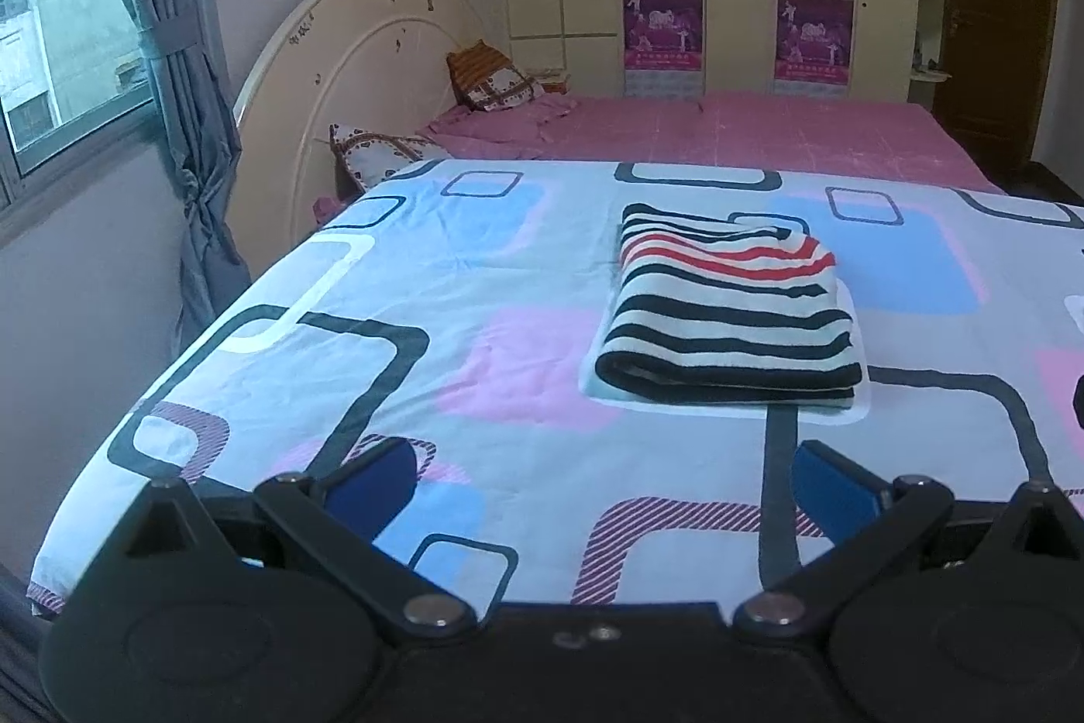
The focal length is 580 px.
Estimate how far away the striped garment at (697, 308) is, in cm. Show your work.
Actual size ≈ 21.0 cm
Opposite edges: (611, 301), (858, 321)
Apparent size = √((858 − 611)² + (321 − 301)²) = 248 px
Distance = focal length × actual size / apparent size = 580 × 21.0 / 248 = 49.1 cm
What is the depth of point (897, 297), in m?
0.554
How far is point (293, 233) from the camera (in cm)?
118.5
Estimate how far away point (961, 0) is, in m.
2.481
